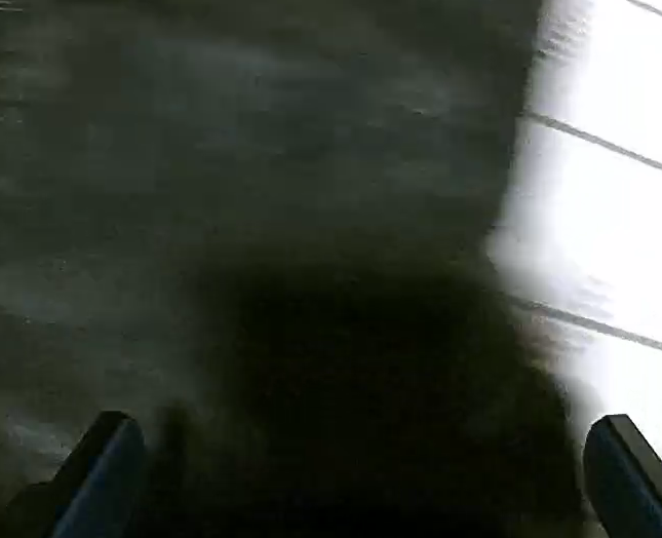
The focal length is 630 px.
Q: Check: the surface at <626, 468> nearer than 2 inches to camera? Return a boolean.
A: False
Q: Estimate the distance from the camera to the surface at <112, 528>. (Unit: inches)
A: 3.7 inches.
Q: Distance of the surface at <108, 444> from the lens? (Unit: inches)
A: 3.9 inches.
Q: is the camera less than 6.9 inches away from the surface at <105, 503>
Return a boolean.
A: True
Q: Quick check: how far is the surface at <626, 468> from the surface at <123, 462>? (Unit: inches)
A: 3.3 inches.
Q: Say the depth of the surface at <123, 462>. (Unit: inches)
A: 4.0 inches.
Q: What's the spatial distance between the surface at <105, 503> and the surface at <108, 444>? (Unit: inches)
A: 0.4 inches.
